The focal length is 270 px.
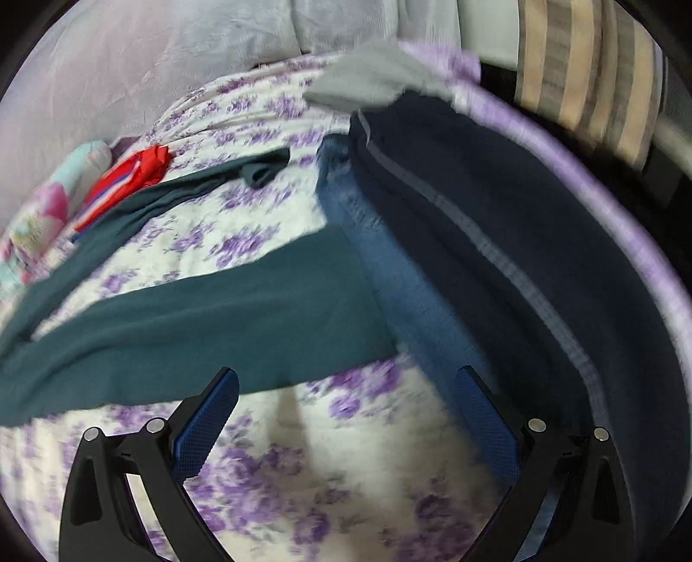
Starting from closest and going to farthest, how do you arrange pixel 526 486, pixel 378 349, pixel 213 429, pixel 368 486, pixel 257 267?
pixel 526 486 < pixel 213 429 < pixel 368 486 < pixel 378 349 < pixel 257 267

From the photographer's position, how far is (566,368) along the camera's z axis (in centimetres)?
8.5

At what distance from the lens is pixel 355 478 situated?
0.350 feet

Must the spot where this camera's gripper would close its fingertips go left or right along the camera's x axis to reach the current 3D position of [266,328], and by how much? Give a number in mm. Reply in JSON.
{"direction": "left", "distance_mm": 52}

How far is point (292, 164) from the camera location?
30.7cm

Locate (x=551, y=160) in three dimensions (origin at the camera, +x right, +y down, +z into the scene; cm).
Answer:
(30.9, -20.3, 27.5)

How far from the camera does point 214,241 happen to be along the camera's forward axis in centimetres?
22.5

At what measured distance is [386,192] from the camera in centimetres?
18.4

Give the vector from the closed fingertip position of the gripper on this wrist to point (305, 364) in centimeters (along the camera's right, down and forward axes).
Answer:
(-2.5, 0.3, 1.7)

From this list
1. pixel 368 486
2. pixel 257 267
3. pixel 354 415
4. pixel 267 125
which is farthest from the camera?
pixel 267 125

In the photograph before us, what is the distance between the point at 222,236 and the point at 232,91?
0.440 m

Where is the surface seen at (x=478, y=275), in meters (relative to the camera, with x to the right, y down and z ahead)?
(0.068, -0.010, 0.126)

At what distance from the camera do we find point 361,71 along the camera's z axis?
0.377m

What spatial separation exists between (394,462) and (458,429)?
0.037m

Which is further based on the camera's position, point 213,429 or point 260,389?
point 260,389

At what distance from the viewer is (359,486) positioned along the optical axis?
0.342 ft

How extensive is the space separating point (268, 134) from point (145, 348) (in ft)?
1.279

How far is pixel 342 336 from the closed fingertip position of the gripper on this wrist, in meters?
0.029

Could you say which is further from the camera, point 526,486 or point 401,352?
point 401,352

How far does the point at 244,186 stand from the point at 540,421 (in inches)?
13.22

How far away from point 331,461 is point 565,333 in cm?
12.8

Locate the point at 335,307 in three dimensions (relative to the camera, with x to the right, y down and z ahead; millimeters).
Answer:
(-8, 8, 166)

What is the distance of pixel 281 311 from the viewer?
16.6cm

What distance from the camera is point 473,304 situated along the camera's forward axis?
5.03 inches

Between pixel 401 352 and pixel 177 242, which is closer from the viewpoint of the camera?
pixel 401 352

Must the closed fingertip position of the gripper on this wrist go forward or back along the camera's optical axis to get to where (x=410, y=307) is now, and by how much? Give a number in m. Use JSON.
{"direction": "forward", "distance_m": 0.022}

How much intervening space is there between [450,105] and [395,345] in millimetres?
256
